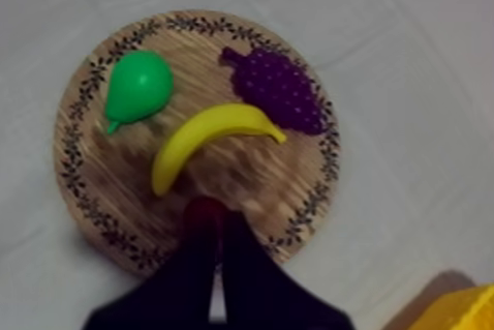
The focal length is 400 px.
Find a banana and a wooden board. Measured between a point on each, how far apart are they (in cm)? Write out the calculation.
Banana: at (236, 118), depth ≈ 39.9 cm
Wooden board: at (272, 179), depth ≈ 42.3 cm
Difference in the image plane ≈ 7.3 cm
Depth difference = 42.3 - 39.9 = 2.4 cm
Straight-line distance = sqrt(difference in the image plane^2 + depth difference^2) = sqrt(7.3^2 + 2.4^2) = 7.7 cm
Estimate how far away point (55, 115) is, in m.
0.399
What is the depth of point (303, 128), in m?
0.419
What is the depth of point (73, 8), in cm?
43.3
